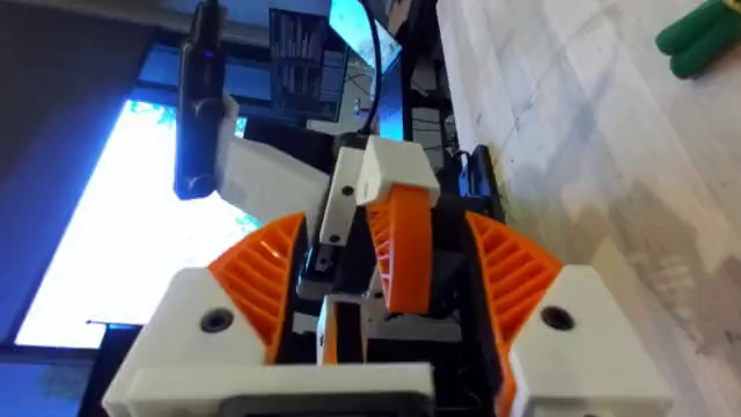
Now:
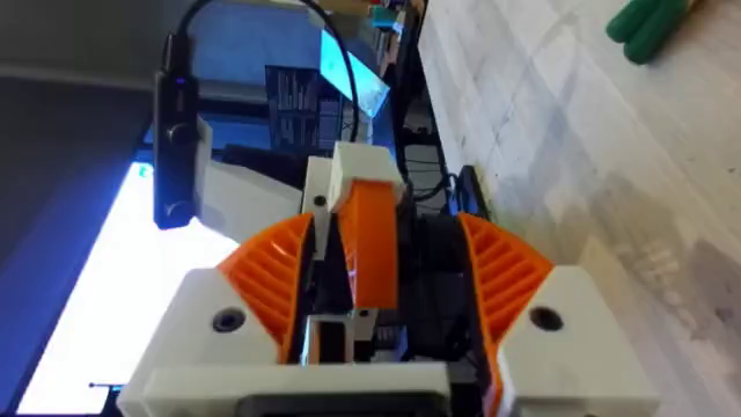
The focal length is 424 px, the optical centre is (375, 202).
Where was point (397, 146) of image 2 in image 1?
[404, 106]
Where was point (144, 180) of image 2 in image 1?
[138, 117]
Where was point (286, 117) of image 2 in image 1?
[288, 65]
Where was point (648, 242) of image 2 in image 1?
[666, 256]
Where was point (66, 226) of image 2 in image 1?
[59, 160]
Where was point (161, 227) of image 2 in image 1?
[180, 197]
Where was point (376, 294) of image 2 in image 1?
[410, 301]
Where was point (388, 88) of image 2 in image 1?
[400, 48]
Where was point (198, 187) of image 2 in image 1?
[220, 162]
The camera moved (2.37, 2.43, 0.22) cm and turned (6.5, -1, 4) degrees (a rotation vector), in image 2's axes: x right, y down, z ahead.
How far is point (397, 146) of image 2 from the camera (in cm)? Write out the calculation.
Match in image 1: (404, 106)
Lens distortion: small
With the camera's turn undone = (404, 106) rotated by (-6.5, 1, -4) degrees = (406, 153)
Parallax in x = 406 - 397 = 9 px, too small to triangulate
Depth by eye ~ 105.7 cm
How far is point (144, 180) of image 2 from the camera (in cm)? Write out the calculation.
Match in image 1: (138, 117)
Lens distortion: small
With the camera's turn undone = (138, 117) rotated by (-6.5, 1, -4) degrees = (147, 183)
Parallax in x = 147 - 144 = 3 px, too small to triangulate
Depth by eye ~ 315.6 cm
